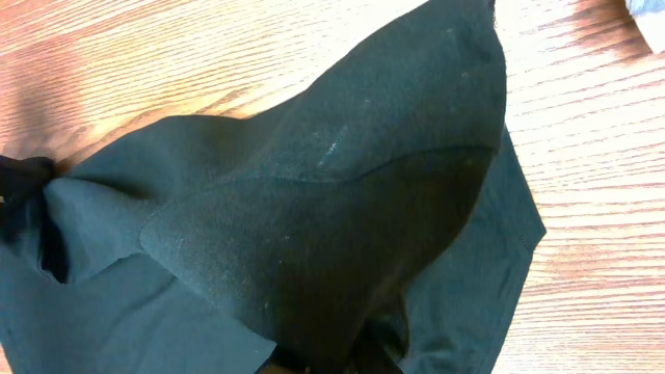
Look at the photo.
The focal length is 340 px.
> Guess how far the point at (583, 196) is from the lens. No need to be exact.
24cm
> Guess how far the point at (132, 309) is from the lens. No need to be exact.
36cm
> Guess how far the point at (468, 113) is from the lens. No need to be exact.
23cm
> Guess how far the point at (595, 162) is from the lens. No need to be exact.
24cm
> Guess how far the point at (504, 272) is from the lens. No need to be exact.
26cm
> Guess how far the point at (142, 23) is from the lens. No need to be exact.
31cm
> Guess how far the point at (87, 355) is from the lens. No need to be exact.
39cm
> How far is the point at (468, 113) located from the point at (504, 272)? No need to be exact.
13cm
